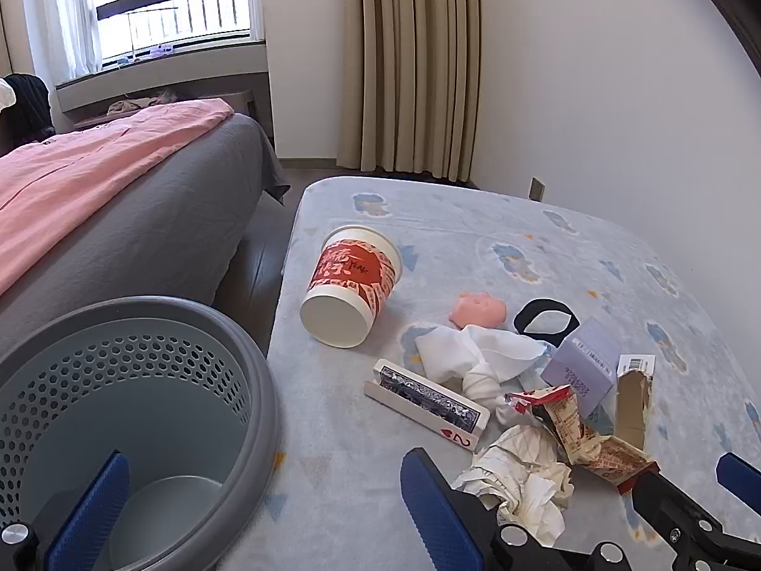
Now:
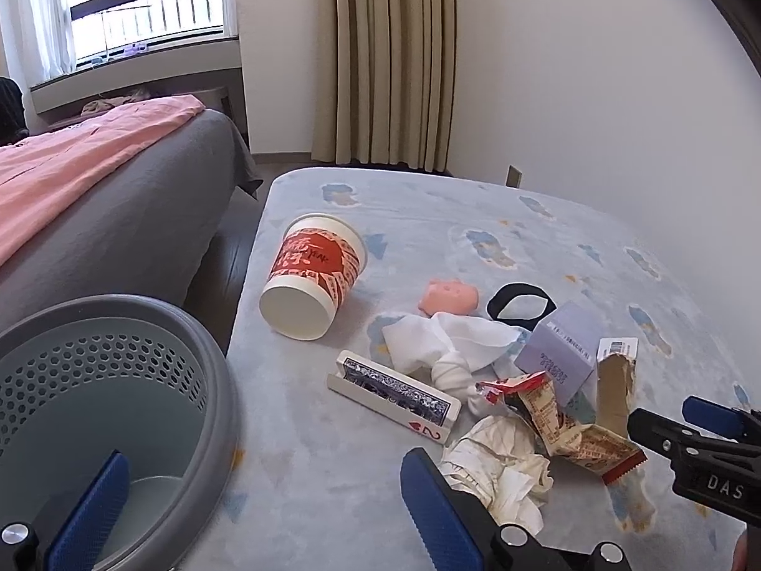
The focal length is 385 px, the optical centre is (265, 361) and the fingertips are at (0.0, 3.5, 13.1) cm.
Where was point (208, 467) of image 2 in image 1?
[253, 467]
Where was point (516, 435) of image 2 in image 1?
[541, 444]
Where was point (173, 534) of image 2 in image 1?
[217, 532]
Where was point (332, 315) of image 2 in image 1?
[370, 325]
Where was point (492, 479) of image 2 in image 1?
[519, 484]
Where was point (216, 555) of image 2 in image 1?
[256, 552]
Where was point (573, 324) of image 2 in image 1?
[595, 340]
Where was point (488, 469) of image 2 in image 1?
[515, 475]
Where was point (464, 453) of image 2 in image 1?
[493, 459]
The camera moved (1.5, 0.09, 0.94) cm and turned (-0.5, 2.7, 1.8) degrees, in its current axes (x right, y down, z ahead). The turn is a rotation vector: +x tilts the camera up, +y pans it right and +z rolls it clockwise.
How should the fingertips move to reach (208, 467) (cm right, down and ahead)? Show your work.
In image 1: (253, 467)
Lens distortion: too large to triangulate
Estimated depth: about 19.7 cm
Right of the camera: about -3.0 cm
Down from the camera: about 5.6 cm
From the fingertips = (right, down, depth) - fingertips = (-3.0, 5.6, 19.7) - (0.0, 3.5, 13.1) = (-3.0, 2.1, 6.6) cm
Is that point where the fingertips would close? no
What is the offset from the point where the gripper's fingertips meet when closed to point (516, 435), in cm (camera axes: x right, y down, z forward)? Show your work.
In image 1: (541, 444)
Lens distortion: too large to triangulate
Estimated depth: about 17.7 cm
Right of the camera: about 14.0 cm
Down from the camera: about 4.1 cm
From the fingertips = (right, down, depth) - fingertips = (14.0, 4.1, 17.7) - (0.0, 3.5, 13.1) = (14.0, 0.6, 4.6) cm
Is that point where the fingertips would close? no
